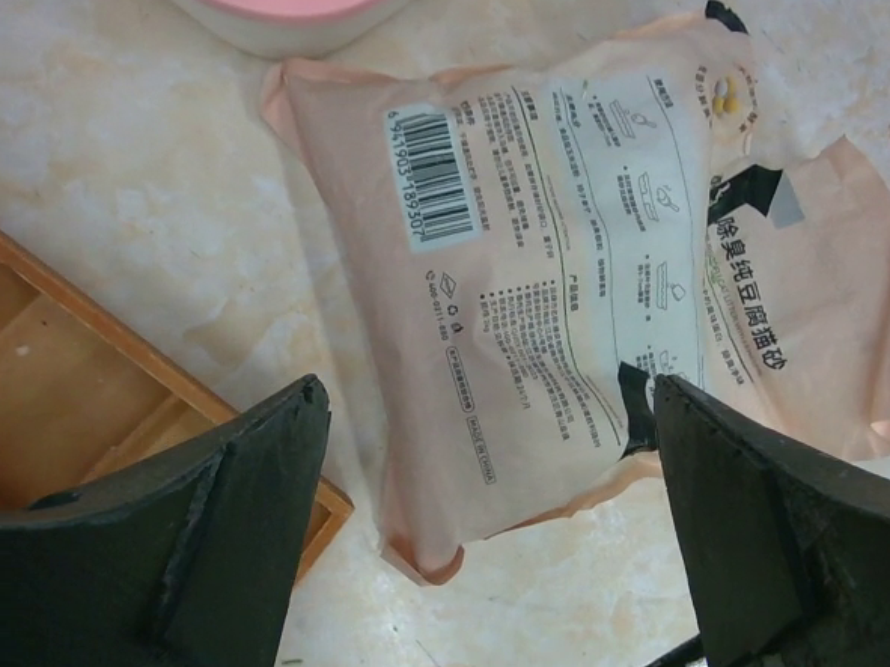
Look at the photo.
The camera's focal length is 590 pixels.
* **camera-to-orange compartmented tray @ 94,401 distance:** 10.4 inches
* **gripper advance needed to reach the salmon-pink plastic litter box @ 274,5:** 6.6 inches
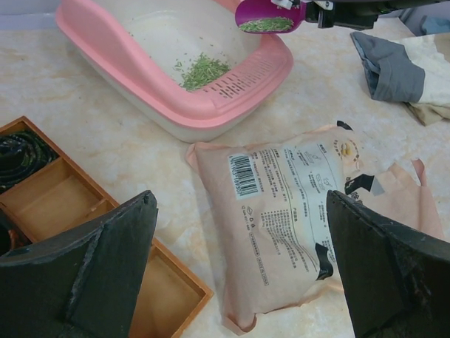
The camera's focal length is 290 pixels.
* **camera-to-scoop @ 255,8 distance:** 18.3 inches
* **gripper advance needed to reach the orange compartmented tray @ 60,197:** 4.8 inches
